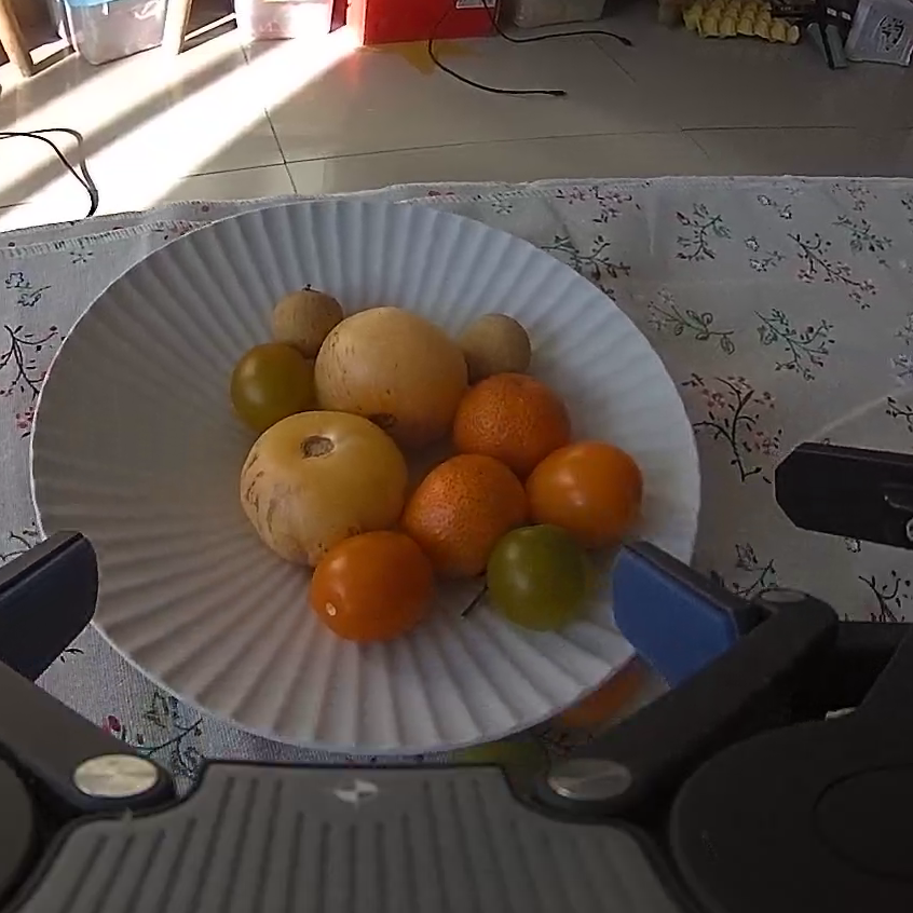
### Between the green fruit at (x=537, y=567) and the white ribbed ceramic plate at (x=141, y=446), how far is it?
[A] 127 mm [B] 189 mm
[A] 127 mm

### Ignore everything else; how wide is the orange at (x=465, y=504)?
[A] 74 mm [B] 34 mm
[B] 34 mm

### I want to know how far the white ribbed ceramic plate is from the camera.
[A] 165 mm [B] 109 mm [C] 249 mm [D] 72 mm
[C] 249 mm

